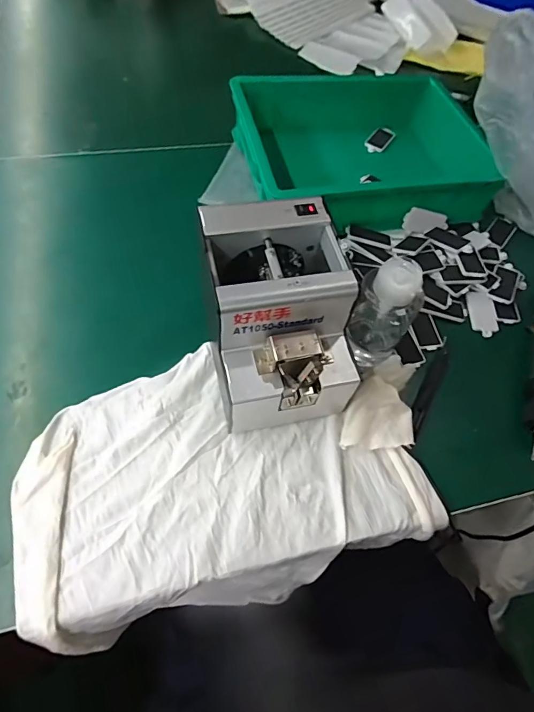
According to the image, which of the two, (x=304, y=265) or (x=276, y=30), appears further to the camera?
(x=276, y=30)

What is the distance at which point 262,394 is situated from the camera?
0.380 metres

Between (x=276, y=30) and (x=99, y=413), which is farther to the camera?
(x=276, y=30)

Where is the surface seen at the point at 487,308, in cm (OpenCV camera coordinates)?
(27.9, -6.0, 53.9)

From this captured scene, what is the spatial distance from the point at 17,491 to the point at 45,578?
0.268 feet

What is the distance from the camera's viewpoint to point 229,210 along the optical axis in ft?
1.312

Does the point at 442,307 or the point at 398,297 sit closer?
the point at 398,297

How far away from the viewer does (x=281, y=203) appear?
1.348 feet

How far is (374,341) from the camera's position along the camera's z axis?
0.503 m

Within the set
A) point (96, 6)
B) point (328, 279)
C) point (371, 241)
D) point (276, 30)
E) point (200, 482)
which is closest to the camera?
point (328, 279)

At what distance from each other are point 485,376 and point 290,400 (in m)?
0.245

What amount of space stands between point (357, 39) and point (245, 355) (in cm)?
77.6

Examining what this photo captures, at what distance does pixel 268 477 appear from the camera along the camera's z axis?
1.381ft

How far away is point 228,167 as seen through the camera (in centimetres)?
63.0

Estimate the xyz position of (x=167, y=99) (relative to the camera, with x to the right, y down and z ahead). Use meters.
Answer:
(-0.173, -0.443, 0.738)

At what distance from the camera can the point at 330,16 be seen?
34.85 inches

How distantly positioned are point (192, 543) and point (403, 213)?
0.479 metres

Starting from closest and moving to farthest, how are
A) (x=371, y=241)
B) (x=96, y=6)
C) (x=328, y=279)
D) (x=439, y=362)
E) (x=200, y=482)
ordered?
(x=328, y=279) → (x=200, y=482) → (x=439, y=362) → (x=371, y=241) → (x=96, y=6)

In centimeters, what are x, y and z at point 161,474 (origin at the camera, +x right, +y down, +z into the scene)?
(-10.3, 11.5, 41.4)

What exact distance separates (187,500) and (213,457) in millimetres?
48

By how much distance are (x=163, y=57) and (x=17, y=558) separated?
3.060 feet

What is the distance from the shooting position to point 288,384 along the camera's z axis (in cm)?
39.3

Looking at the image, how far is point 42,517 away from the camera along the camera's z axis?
378 mm
